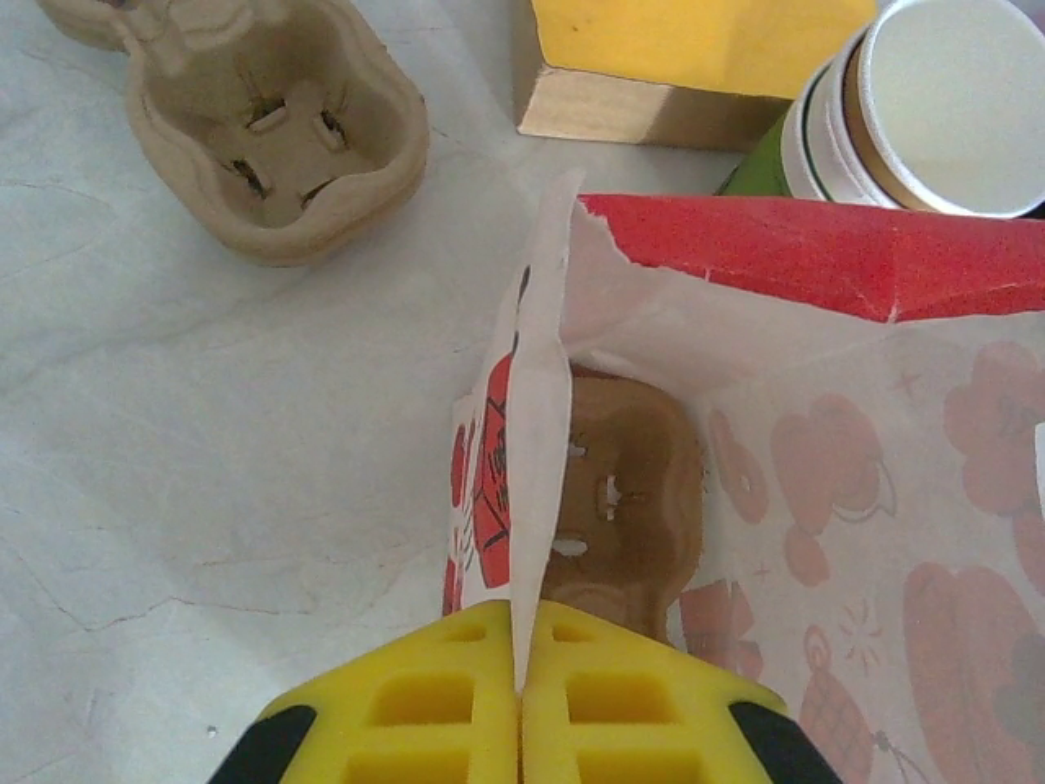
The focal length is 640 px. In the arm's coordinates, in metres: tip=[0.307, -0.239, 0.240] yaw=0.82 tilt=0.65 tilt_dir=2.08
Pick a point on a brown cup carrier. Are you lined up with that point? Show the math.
Brown cup carrier: pixel (273, 113)
Spot straight below the gripper: (409, 542)
Offset right in the picture ≈ -0.068 m
Offset up in the picture ≈ 0.196 m
Picture right, in the arm's axes = (cos(yaw), sin(yaw)) = (cos(0.82), sin(0.82)) = (0.682, 0.731)
Picture up, in the arm's axes = (-sin(yaw), cos(yaw)) = (-0.731, 0.682)
Move = offset right × picture right + offset up × picture up = -0.068 × (0.682, 0.731) + 0.196 × (-0.731, 0.682) = (-0.190, 0.084) m
New position = tip + move = (0.307, -0.239) + (-0.190, 0.084) = (0.117, -0.155) m
Length of the move = √((-0.190)² + 0.084²) = 0.208 m
Lined up (within 0.02 m)? 0.208 ≥ 0.02, so no
